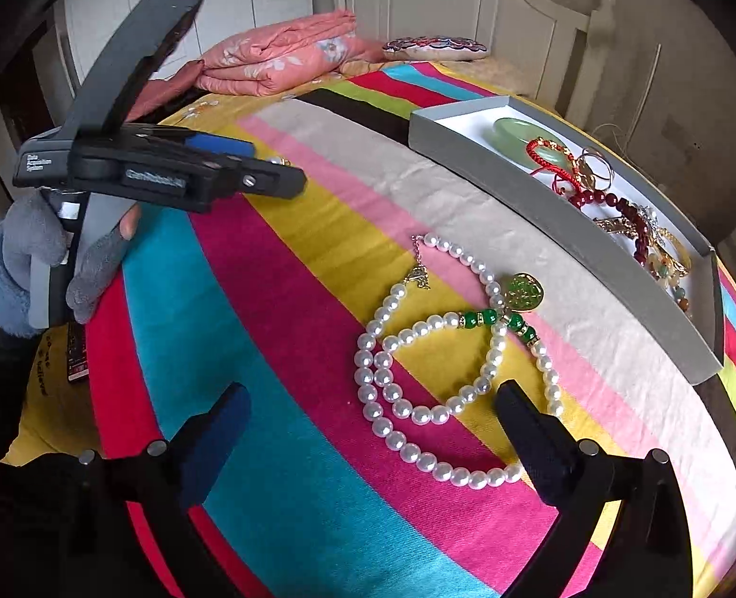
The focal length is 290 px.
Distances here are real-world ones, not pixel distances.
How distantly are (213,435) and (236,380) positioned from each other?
0.140 ft

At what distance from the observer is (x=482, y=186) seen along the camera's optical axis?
0.597 ft

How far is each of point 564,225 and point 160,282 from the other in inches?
9.81

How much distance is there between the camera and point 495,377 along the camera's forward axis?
0.116 m

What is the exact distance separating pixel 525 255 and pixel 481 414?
0.318 feet

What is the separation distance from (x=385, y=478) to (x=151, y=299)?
0.160 meters

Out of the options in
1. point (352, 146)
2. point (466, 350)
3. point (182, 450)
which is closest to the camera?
point (182, 450)

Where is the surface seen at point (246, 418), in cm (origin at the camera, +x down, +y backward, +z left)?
(4.7, -10.3, 4.8)

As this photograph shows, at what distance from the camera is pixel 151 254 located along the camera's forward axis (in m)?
0.163

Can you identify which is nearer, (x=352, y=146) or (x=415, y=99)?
(x=352, y=146)

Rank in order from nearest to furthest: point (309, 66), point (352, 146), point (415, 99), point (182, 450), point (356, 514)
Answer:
point (182, 450)
point (356, 514)
point (352, 146)
point (415, 99)
point (309, 66)

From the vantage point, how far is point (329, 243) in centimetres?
15.9

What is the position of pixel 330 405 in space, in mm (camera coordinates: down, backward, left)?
(43, -112, 15)

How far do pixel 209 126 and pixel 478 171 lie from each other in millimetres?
876

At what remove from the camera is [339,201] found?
0.179 m

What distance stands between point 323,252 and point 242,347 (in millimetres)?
65

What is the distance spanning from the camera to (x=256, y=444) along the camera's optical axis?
103 mm

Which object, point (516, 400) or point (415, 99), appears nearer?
point (516, 400)

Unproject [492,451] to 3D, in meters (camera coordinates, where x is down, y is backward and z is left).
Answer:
(0.061, -0.099, -0.050)

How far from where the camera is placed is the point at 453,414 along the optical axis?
0.355ft

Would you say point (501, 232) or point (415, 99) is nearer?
point (501, 232)

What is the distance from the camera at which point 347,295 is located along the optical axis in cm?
14.0

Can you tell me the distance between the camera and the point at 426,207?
174mm
